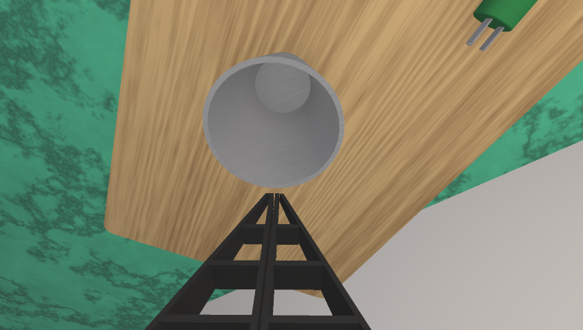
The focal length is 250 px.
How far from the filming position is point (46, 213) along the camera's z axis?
34.3 cm

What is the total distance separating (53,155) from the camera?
291mm

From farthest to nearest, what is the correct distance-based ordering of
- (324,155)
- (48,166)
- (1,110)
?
1. (48,166)
2. (1,110)
3. (324,155)

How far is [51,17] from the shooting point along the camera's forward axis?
0.21 meters

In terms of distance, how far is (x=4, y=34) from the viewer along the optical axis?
223 millimetres

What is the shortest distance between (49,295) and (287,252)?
18.38 inches

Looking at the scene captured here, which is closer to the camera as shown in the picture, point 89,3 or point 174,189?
point 89,3

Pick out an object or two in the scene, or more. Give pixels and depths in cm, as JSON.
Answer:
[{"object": "plug", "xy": [499, 17], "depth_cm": 18.2}, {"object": "cup", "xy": [273, 121], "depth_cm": 23.5}]

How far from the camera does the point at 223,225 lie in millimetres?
347

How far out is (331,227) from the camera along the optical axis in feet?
1.13

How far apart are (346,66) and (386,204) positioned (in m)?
0.18

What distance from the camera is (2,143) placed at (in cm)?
28.4

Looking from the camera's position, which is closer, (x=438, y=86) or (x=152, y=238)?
(x=438, y=86)

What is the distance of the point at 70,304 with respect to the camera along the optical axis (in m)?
0.47

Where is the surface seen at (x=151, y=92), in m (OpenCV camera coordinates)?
(-0.141, -0.073, 0.247)

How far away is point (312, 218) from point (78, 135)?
0.30 meters

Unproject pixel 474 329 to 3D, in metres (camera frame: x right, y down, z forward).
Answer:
(0.312, 0.280, 0.417)

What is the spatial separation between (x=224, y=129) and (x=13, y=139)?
29.4cm
